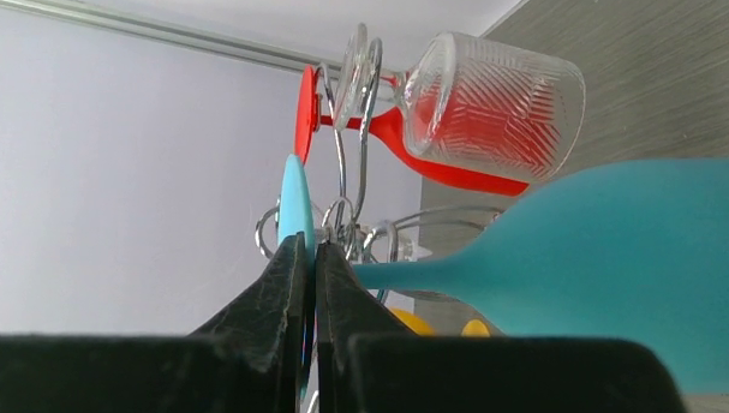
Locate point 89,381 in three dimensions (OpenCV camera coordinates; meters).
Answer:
(-0.017, 0.011, 0.032)

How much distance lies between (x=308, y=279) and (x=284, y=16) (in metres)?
0.835

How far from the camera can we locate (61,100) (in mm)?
839

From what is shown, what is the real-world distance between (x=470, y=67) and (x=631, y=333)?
0.148 metres

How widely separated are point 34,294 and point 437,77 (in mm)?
793

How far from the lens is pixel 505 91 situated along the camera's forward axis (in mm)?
259

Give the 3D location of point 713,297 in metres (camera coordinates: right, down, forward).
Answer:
(0.095, 0.025, 0.150)

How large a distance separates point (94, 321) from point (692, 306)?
2.812ft

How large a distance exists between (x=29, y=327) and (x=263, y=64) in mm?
602

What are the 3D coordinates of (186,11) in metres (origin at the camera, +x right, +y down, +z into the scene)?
(-0.311, -0.341, 0.872)

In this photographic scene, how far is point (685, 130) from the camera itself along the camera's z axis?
0.480 m

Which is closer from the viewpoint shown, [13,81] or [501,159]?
[501,159]

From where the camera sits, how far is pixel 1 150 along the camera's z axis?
794 millimetres

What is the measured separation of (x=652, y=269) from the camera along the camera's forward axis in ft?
0.492

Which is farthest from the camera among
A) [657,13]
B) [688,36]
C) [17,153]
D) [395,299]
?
[395,299]

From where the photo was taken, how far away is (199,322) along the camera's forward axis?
0.868 meters

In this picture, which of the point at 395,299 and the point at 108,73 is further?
the point at 395,299

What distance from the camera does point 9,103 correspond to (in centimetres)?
80.8

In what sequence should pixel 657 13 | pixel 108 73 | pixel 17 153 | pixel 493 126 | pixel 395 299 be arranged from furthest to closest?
pixel 395 299
pixel 108 73
pixel 17 153
pixel 657 13
pixel 493 126

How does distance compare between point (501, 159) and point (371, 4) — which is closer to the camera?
point (501, 159)

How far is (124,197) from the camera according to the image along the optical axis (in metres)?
0.853

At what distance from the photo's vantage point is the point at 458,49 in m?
0.256

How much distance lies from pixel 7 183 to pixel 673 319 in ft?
3.033
